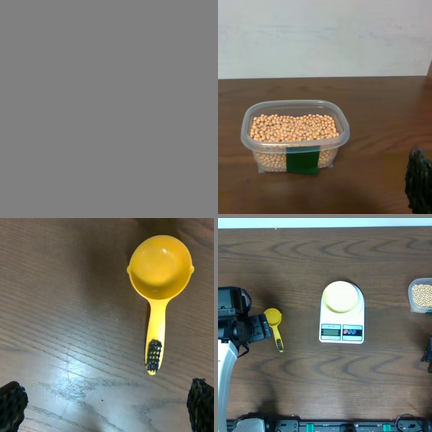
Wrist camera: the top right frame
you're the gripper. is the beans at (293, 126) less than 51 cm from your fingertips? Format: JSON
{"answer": true}

